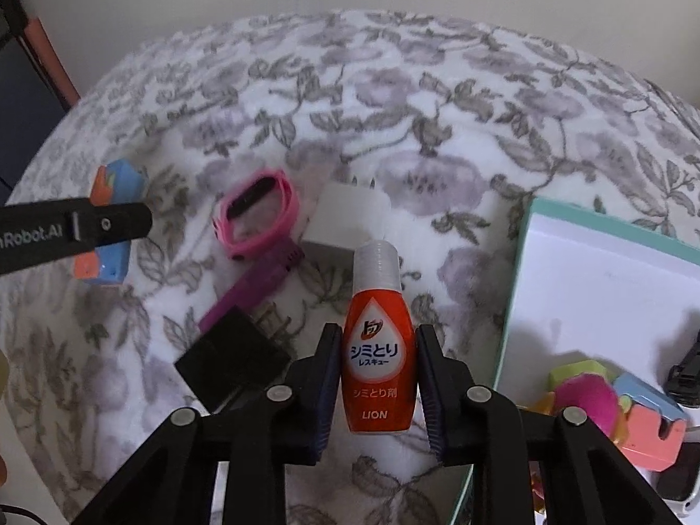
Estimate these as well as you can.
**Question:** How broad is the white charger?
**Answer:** 4.2 centimeters.

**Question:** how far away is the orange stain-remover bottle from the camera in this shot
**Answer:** 10.6 centimeters.

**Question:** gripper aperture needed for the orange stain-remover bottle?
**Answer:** 2.5 centimeters.

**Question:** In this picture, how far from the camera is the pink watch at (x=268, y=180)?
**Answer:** 21.3 centimeters.

